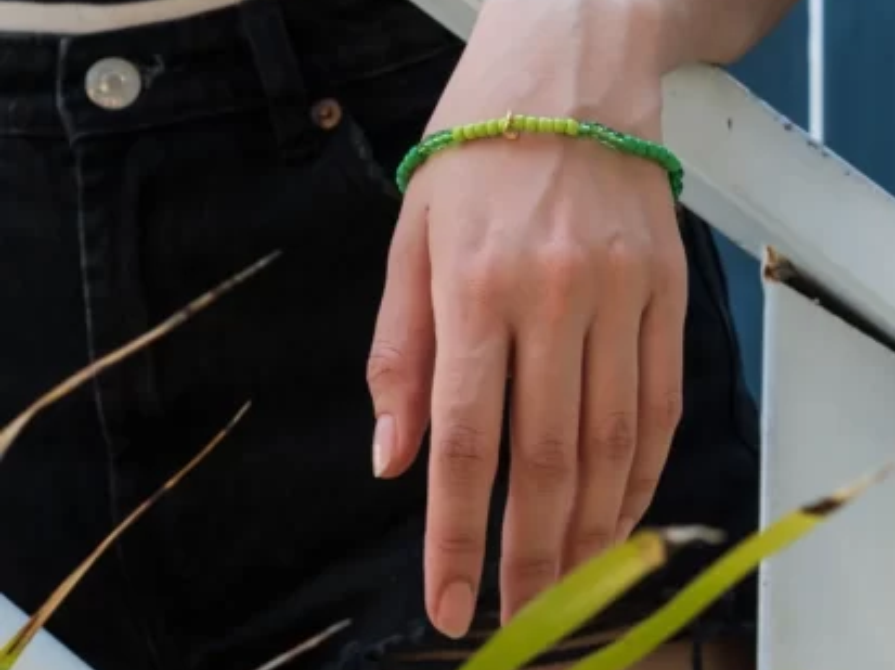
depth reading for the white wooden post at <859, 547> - 0.881 m
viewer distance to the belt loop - 1.006 m
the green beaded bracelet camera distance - 0.786 m
